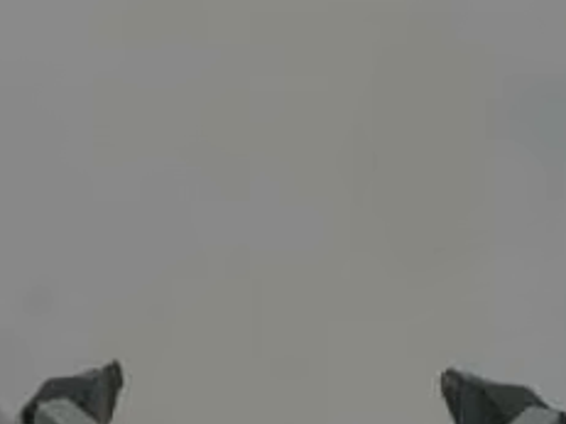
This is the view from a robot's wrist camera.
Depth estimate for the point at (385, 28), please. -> The range from the camera to the point at (385, 28) is 64 cm.
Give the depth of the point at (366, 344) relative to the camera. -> From the lens, the point at (366, 344) is about 66 cm away.
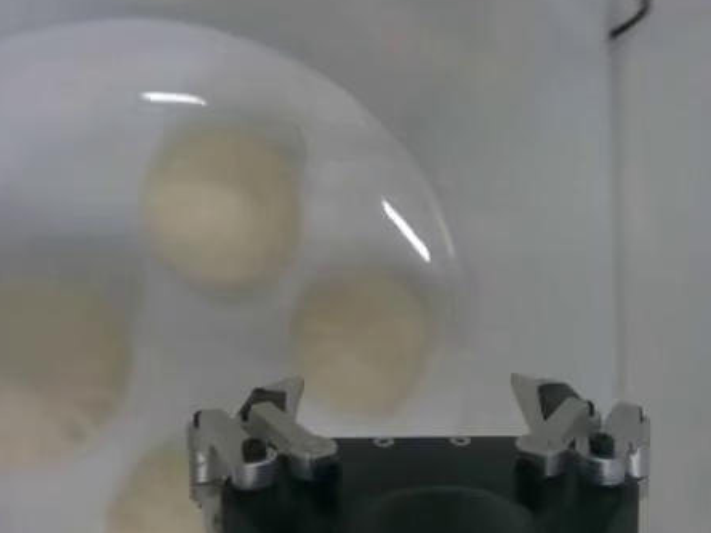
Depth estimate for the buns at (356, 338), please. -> The range from the camera to the buns at (356, 338) is 31 cm.
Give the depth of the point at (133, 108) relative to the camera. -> From the lens, the point at (133, 108) is about 26 cm away.
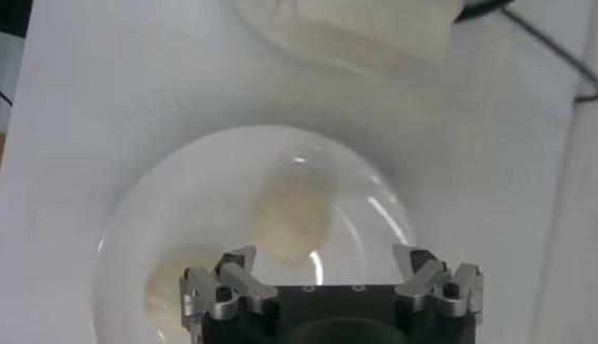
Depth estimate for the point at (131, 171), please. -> The range from the camera to the point at (131, 171) is 32 cm.
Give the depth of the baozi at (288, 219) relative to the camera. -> From the lens, the baozi at (288, 219) is about 34 cm away.
